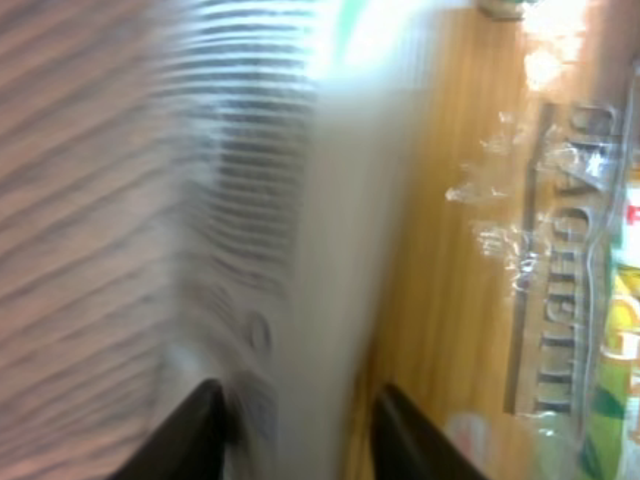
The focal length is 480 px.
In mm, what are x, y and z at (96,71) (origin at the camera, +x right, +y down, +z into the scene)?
(-61, -46, 125)

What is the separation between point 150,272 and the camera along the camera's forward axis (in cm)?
13.4

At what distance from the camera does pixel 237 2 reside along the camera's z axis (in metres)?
0.12

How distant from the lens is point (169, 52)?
0.414ft

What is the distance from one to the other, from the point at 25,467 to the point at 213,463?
0.306 feet

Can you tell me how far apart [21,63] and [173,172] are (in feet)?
0.16

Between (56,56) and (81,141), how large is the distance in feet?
0.08

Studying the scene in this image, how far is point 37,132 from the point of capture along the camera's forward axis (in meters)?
0.13

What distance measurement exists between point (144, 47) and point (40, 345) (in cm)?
8.9

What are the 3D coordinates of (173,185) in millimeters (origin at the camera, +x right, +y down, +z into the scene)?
(-41, -15, 131)

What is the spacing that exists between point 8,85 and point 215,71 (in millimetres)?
56

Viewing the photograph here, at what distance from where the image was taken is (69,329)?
0.13 meters

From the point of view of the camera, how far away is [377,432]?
9.0cm

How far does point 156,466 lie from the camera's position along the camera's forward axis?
6.1cm

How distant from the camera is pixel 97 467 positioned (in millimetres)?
140

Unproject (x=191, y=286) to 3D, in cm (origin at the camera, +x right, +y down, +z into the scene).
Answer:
(-3.7, 1.3, 13.4)

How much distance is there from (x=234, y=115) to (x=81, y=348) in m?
0.08

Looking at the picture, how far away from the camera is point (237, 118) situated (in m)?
0.13
